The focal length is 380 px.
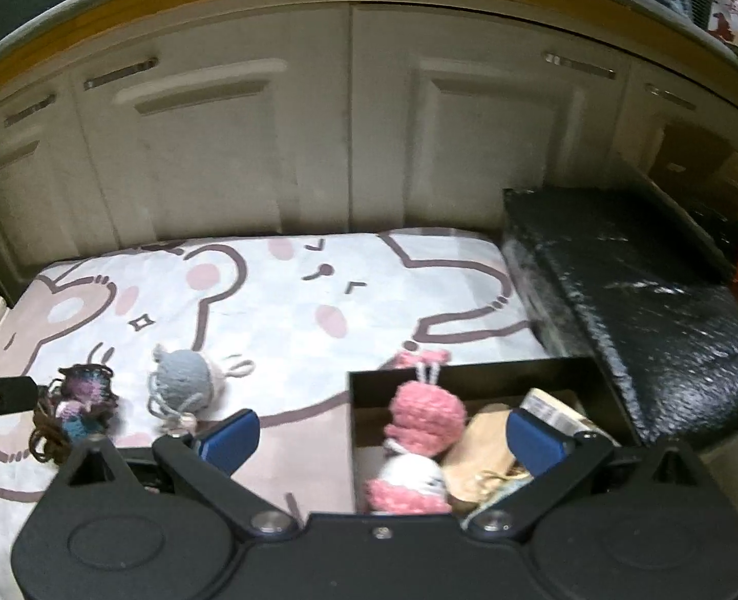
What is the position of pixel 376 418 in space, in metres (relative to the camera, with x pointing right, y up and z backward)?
(0.005, -0.088, -0.277)

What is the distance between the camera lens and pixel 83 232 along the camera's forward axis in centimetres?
45.5

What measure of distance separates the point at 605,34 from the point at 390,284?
404 millimetres

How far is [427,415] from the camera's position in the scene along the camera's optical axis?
0.230 meters

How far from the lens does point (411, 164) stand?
1.447 feet

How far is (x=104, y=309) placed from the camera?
0.391 m

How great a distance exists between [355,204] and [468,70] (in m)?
0.217

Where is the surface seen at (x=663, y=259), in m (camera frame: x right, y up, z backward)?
(0.324, 0.050, -0.330)

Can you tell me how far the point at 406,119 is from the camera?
40.1 cm

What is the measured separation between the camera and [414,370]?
257 millimetres

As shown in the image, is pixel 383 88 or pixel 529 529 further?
pixel 383 88

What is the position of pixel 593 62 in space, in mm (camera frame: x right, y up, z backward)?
(264, 292, -336)

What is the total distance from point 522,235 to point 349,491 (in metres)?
0.310

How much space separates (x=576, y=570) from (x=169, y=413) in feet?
0.971

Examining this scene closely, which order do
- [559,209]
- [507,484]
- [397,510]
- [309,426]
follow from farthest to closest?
[559,209], [309,426], [507,484], [397,510]

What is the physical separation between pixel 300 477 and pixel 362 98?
0.376 m

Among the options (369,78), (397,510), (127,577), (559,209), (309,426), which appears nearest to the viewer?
(127,577)

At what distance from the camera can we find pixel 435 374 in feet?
0.821

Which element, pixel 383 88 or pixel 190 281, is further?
pixel 190 281

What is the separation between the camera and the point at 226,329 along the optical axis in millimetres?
369

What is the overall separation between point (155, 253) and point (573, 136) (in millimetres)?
573

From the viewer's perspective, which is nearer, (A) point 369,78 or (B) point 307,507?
(B) point 307,507

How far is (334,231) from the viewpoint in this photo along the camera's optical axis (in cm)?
50.1
